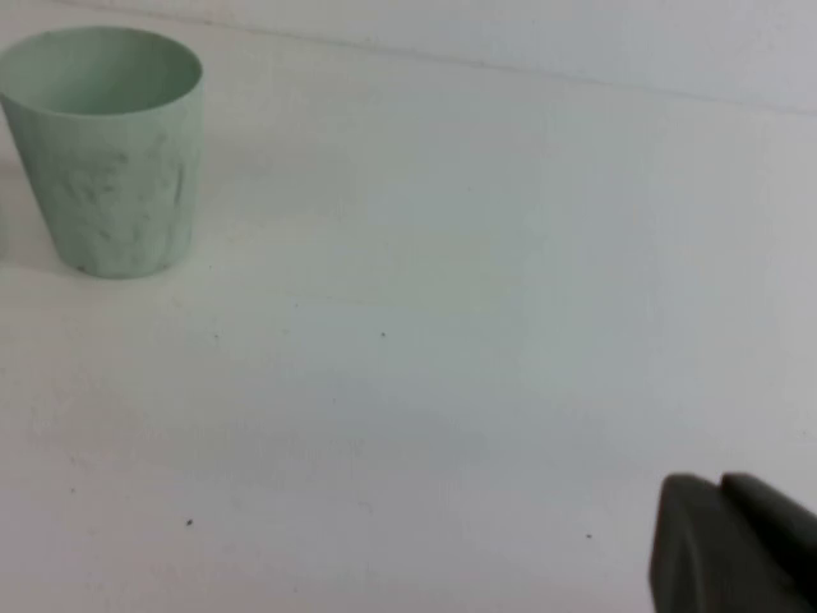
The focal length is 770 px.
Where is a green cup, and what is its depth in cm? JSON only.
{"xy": [100, 101], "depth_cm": 34.3}
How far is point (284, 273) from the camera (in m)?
0.359
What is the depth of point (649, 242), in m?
0.420
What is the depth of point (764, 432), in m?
0.327
